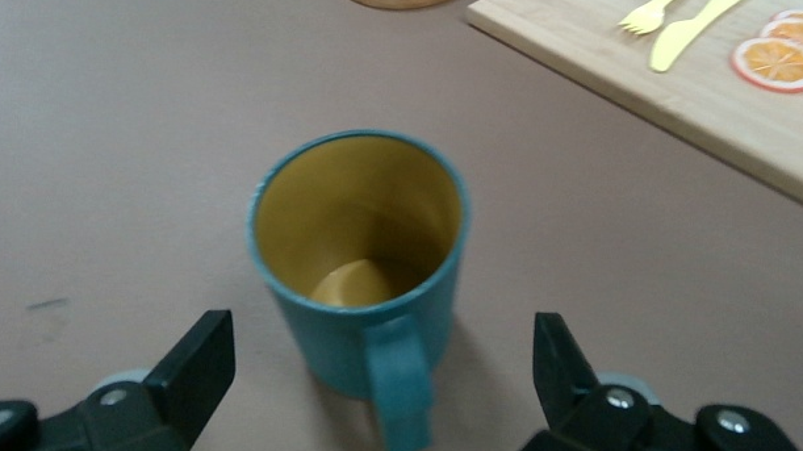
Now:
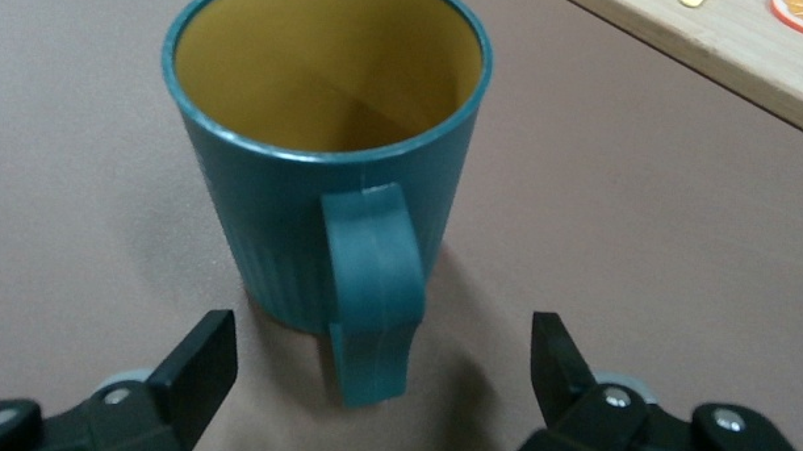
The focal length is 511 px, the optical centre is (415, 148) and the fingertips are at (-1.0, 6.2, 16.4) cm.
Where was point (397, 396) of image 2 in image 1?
[423, 448]
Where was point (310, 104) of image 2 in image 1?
[343, 222]
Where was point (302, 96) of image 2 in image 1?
[337, 218]
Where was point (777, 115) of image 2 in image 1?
[738, 168]
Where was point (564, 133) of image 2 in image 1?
[551, 204]
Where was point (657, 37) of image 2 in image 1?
[632, 103]
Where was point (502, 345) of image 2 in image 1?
[504, 396]
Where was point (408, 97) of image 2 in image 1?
[416, 215]
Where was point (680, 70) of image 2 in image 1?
[653, 131]
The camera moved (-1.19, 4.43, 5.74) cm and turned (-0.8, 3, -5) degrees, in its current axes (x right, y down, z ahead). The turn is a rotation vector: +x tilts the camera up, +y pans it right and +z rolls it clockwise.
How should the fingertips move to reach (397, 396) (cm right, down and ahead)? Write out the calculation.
In image 1: (423, 448)
Lens distortion: small
With the camera's turn undone = (423, 448) rotated by (0.8, -3, 5) degrees = (371, 437)
Disparity in y = 437 - 396 = 41 px
Pixels from centre = 437 - 148 = 289 px
Depth = (focal length * move down - pixels from centre * move ahead) / disparity = (511 * 4.43 - 289 * 5.74) / 41 = (2263.73 - 1658.86) / 41 = 604.87 / 41 = 14.8 cm
Right of the camera = (x - centre x) * depth / focal length = (397 - 415) * 14.8 / 511 = -0.5 cm
Down from the camera = (y - centre y) * depth / focal length = (396 - 148) * 14.8 / 511 = 7.2 cm
From the fingertips = (right, down, depth) - fingertips = (-0.5, 7.2, 14.8) - (-1.0, 6.2, 16.4) = (0.5, 1.0, -1.6) cm
Between the fingers? yes
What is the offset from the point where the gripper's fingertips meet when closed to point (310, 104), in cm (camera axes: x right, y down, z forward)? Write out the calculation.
In image 1: (343, 222)
Lens distortion: small
With the camera's turn undone = (343, 222) rotated by (0.8, -3, 5) degrees = (310, 208)
Disparity in y = 208 - 104 = 104 px
Pixels from centre = 208 - 148 = 60 px
Depth = (focal length * move down - pixels from centre * move ahead) / disparity = (511 * 4.43 - 60 * 5.74) / 104 = (2263.73 - 344.4) / 104 = 1919.33 / 104 = 18.5 cm
Right of the camera = (x - centre x) * depth / focal length = (310 - 415) * 18.5 / 511 = -3.8 cm
Down from the camera = (y - centre y) * depth / focal length = (104 - 148) * 18.5 / 511 = -1.6 cm
From the fingertips = (right, down, depth) - fingertips = (-3.8, -1.6, 18.5) - (-1.0, 6.2, 16.4) = (-2.8, -7.8, 2.1) cm
Between the fingers? no
